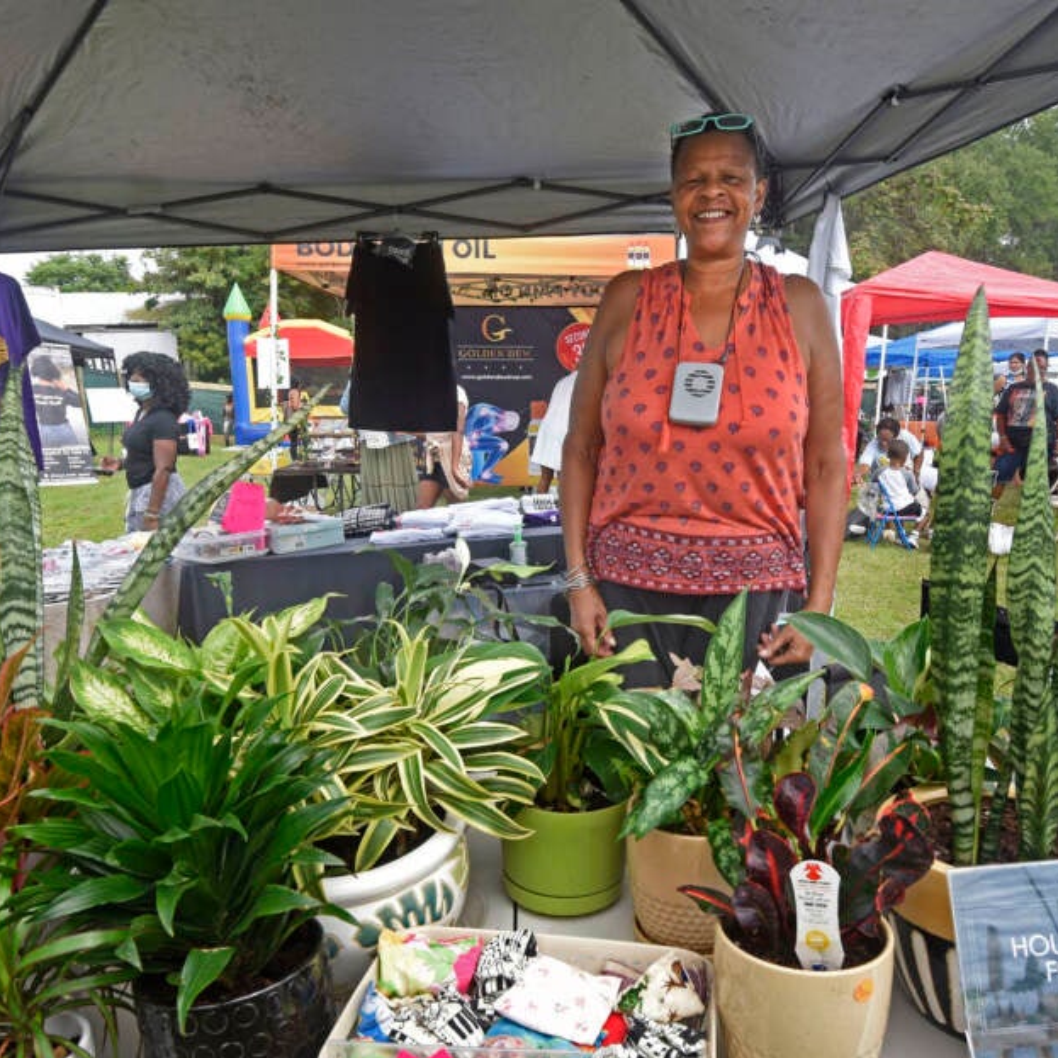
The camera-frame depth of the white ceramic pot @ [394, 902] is ninety-five centimetres.
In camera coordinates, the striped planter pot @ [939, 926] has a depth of eighty-eight centimetres.
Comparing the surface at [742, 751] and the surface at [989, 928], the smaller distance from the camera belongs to the surface at [989, 928].
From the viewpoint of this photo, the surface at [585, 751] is one hundred thirteen centimetres away.
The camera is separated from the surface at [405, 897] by ninety-six centimetres.
